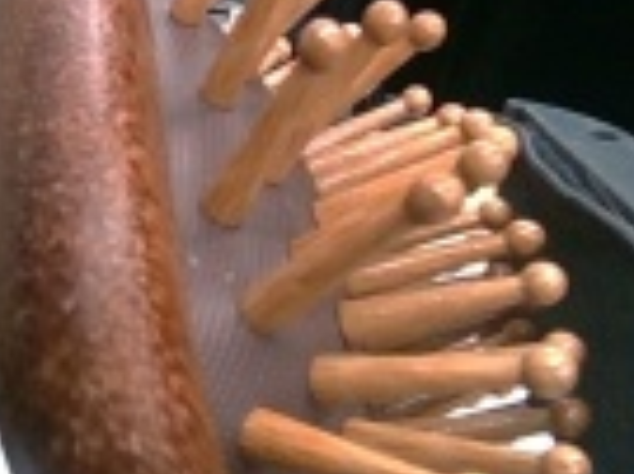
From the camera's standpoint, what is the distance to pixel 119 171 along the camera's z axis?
0.073 metres

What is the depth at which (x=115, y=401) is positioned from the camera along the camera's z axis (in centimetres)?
6.7

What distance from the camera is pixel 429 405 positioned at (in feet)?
0.317

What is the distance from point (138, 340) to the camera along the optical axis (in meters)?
0.069

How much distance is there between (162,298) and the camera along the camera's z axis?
2.78 inches

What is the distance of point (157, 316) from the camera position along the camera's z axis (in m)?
0.070

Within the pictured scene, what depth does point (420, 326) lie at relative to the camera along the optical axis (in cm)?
9.9
